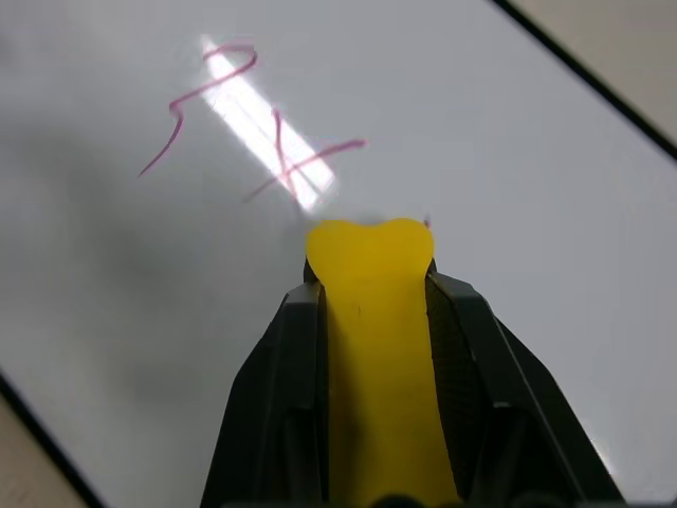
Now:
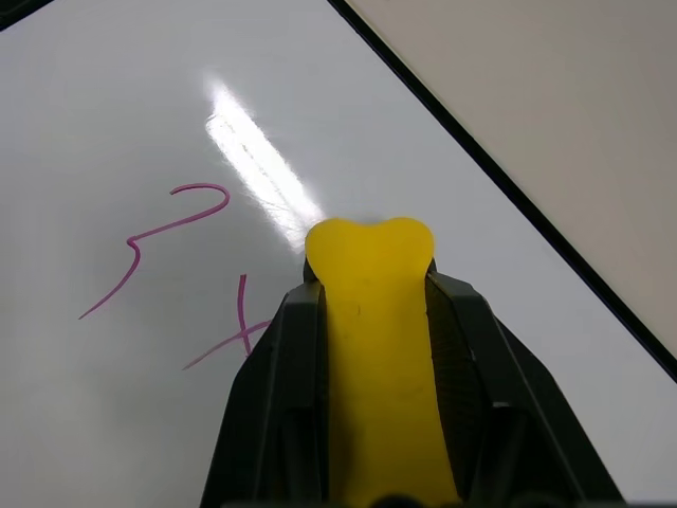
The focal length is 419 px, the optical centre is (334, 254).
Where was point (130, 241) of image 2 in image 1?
[174, 104]
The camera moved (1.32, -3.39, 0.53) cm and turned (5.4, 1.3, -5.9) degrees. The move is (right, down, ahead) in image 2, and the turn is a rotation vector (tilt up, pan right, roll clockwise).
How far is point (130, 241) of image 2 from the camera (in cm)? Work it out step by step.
Same point in image 1: (174, 104)
Lens distortion: small
With the camera's turn undone = (174, 104) rotated by (-5.4, -1.3, 5.9) degrees = (182, 131)
Disparity in y = 131 - 241 = -110 px
Pixels from centre = 131 - 254 = -123 px
Depth = (focal length * move down - pixels from centre * move ahead) / disparity = (419 * (-3.39) - (-123) * 0.53) / (-110) = (-1420.41 - (-65.19)) / (-110) = -1355.22 / (-110) = 12.3 cm
